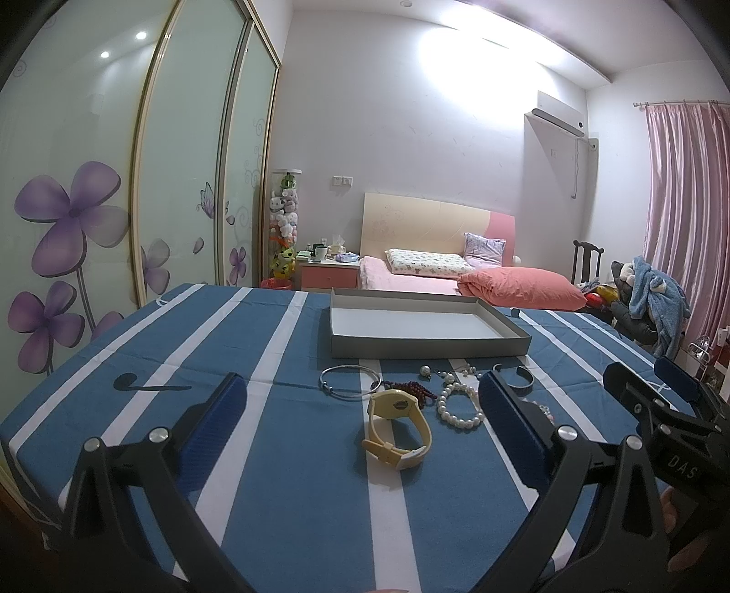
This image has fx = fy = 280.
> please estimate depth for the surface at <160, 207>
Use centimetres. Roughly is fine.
About 90 centimetres from the camera.
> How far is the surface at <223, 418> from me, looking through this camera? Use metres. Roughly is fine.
Approximately 0.08 metres.
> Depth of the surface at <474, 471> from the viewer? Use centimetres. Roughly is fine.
I'd estimate 21 centimetres.
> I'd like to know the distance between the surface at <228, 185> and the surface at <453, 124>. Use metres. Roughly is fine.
2.03 metres or so.
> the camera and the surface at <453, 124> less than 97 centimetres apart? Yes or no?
No
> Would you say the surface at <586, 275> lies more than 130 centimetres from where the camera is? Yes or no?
Yes
